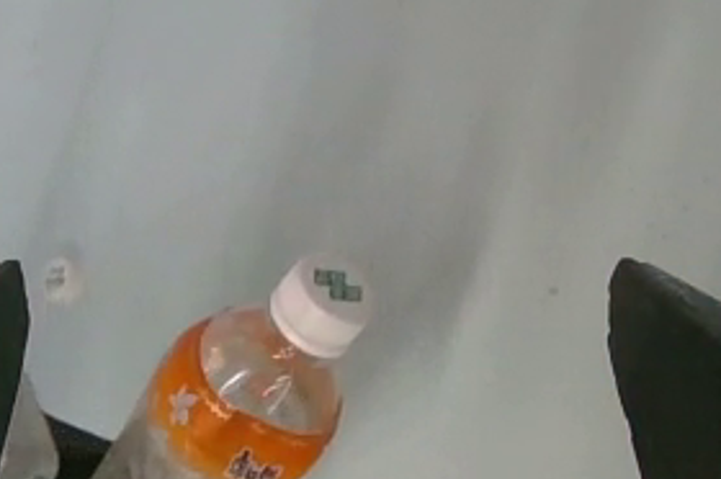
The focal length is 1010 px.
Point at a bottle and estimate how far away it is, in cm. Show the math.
Location: (235, 418)
Opposite edges: (155, 377), (301, 472)
Apparent size = √((301 - 155)² + (472 - 377)²) = 174 px
Real size ≈ 6.0 cm
Depth = focal length × real size / apparent size = 1010 × 6.0 / 174 = 34.8 cm
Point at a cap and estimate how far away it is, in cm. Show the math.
Location: (320, 302)
Opposite edges: (292, 340), (353, 267)
Apparent size = √((353 - 292)² + (340 - 267)²) = 95 px
Real size ≈ 3.2 cm
Depth = focal length × real size / apparent size = 1010 × 3.2 / 95 = 34.0 cm
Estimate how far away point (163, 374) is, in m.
0.344
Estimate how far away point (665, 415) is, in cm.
12.5
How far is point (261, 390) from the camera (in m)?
0.337
